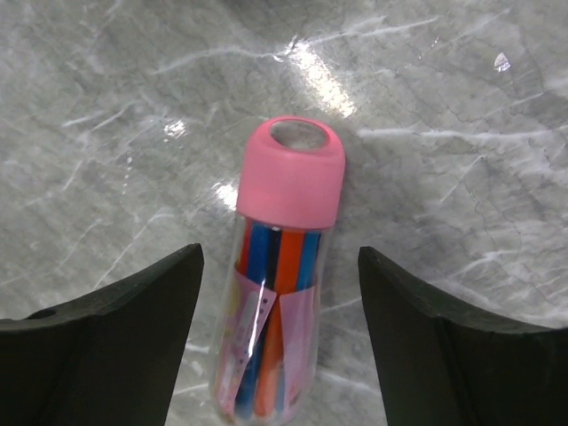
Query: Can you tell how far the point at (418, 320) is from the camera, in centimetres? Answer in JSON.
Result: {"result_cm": 7.9}
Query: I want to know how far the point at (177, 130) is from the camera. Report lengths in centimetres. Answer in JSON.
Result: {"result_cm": 17.2}
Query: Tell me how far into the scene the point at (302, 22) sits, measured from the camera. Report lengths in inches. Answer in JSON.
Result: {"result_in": 6.1}
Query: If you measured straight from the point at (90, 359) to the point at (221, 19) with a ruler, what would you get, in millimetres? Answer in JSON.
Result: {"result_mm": 148}
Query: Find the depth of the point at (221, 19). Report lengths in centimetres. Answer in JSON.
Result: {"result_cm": 15.9}
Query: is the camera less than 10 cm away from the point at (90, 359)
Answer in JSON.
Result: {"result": true}
